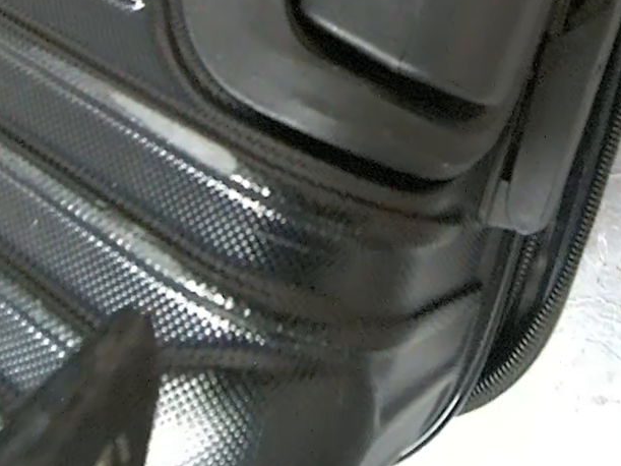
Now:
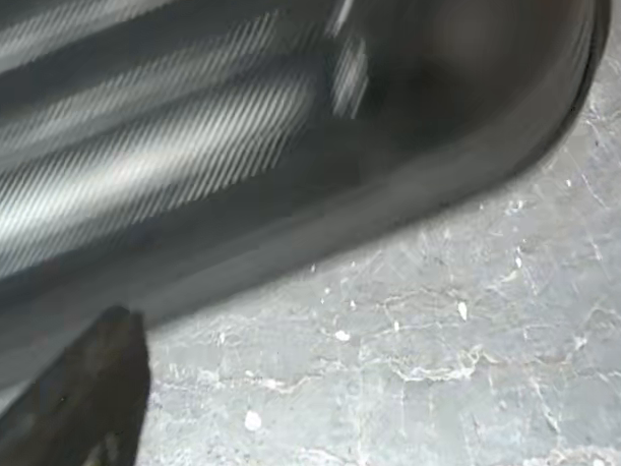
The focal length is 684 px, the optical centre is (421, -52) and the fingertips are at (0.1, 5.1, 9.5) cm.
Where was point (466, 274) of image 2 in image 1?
out of view
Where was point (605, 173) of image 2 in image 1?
out of view
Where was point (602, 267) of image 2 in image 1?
out of view
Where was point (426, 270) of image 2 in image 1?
[606, 277]
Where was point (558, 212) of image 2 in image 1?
out of view
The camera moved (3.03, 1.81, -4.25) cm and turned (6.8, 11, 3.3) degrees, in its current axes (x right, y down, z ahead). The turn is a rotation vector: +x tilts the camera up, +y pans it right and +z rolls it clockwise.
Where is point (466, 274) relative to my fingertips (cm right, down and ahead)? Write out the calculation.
In image 1: out of view, so can't triangulate
Depth ~ 32.4 cm
Right of the camera ~ 2.1 cm
Down from the camera ~ 14.4 cm
From the fingertips = (right, down, depth) - fingertips = (2.1, 14.4, 32.4) - (0.1, 5.1, 9.5) = (2.0, 9.3, 22.9) cm
If I closed now, would that point be between the fingertips? no
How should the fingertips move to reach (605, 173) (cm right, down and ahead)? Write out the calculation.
In image 1: out of view, so can't triangulate
Depth ~ 32.6 cm
Right of the camera ~ 8.8 cm
Down from the camera ~ 10.0 cm
From the fingertips = (right, down, depth) - fingertips = (8.8, 10.0, 32.6) - (0.1, 5.1, 9.5) = (8.7, 4.9, 23.1) cm
If I closed now, would that point be between the fingertips? no
